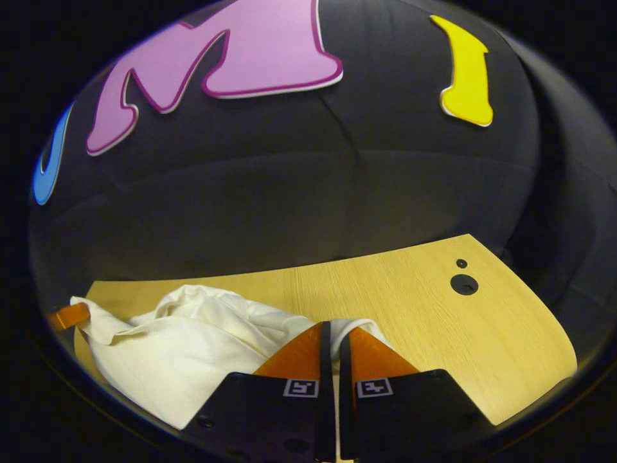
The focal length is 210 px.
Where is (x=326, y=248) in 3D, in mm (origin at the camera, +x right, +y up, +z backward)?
(33, -35, -368)

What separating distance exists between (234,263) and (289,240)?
0.117m

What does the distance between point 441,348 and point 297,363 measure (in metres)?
0.230

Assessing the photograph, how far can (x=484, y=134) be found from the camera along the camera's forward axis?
0.243 m

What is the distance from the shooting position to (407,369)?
6.9 cm

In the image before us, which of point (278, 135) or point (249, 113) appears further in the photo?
point (278, 135)

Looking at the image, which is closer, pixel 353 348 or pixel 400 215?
pixel 353 348

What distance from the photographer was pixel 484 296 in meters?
0.243

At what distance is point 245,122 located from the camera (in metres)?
0.203

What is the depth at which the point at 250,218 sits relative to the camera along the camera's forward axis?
297 mm

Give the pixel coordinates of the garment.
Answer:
[187, 354]

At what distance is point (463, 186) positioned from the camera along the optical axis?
1.053 feet

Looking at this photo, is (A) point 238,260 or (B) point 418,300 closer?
(B) point 418,300

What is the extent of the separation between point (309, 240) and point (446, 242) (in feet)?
1.050

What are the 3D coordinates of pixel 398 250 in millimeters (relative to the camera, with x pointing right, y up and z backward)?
(186, -44, -393)

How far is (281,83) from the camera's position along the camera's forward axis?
172 millimetres

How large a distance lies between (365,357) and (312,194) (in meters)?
0.244

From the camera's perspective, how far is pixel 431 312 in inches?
9.62
